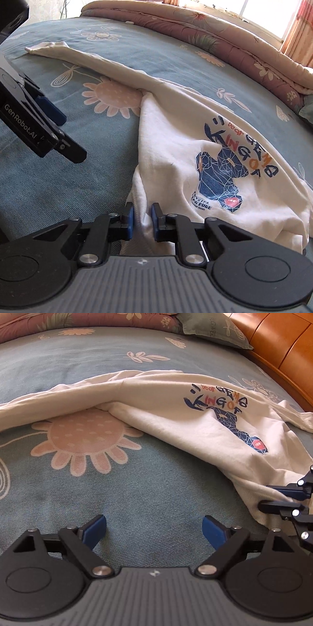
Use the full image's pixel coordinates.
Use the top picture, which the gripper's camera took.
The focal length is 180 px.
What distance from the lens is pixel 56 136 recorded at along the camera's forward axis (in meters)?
0.137

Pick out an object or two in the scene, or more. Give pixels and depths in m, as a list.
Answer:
- white sweatshirt (173,149): 0.193 m
- blue floral spread (40,182): 0.171 m
- folded quilt (221,36): 0.742 m

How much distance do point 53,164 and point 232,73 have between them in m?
0.748

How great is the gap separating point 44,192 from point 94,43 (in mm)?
546

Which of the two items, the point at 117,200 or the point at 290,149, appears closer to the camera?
the point at 117,200

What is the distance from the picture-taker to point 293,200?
23.8 cm

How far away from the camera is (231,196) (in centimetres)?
21.6

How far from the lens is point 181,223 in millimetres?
89

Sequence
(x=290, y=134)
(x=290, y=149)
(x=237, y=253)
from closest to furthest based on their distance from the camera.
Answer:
(x=237, y=253), (x=290, y=149), (x=290, y=134)

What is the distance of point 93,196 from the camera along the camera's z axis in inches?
7.06

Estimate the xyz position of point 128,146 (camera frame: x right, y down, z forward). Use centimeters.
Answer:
(-3.6, -1.4, 23.5)

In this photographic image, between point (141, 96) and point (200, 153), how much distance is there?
6.82 inches

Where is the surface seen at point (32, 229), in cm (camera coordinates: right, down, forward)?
(-12.3, 7.2, 13.7)

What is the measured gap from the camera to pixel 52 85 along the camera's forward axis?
0.288 m

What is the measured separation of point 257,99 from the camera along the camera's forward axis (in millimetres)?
540

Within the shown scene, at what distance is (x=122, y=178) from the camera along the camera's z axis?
20.2 centimetres

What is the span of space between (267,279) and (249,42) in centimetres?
99.1

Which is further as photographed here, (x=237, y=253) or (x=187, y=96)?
(x=187, y=96)
